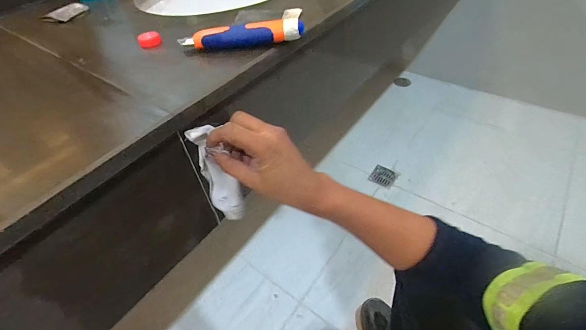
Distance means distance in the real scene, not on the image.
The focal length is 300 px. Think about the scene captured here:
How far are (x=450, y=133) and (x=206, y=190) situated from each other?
1.439m

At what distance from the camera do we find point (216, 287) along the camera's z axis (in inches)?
39.86

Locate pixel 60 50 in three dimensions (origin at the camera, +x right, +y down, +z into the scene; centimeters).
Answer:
(-33.7, -16.6, 43.5)

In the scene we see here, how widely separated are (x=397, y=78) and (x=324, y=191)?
5.199 feet

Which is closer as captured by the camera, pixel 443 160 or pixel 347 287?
pixel 347 287

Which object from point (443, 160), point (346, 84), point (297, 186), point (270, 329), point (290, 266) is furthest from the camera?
point (346, 84)

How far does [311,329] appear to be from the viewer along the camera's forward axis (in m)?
0.897

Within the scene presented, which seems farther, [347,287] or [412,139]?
[412,139]

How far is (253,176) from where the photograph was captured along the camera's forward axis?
344 mm

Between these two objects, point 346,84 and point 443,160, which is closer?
point 443,160

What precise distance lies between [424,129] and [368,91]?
24.79 inches

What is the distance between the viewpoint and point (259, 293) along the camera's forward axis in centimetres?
99.1

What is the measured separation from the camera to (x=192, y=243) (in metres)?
0.423

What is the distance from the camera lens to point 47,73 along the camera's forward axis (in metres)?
0.385

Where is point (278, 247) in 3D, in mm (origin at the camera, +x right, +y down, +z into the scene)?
(-54, 296, 1081)

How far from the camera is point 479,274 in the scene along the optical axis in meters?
0.394

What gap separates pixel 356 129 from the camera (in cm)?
168.7

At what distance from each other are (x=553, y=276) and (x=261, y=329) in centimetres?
82.8

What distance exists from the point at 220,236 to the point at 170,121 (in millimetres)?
898

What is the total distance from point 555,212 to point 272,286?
107.6 centimetres

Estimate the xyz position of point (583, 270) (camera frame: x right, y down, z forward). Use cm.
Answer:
(96.4, 35.1, 99.6)

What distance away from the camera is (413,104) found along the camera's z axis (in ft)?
5.242

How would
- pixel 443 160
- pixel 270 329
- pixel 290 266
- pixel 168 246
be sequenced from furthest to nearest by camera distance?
pixel 443 160 > pixel 290 266 > pixel 270 329 > pixel 168 246
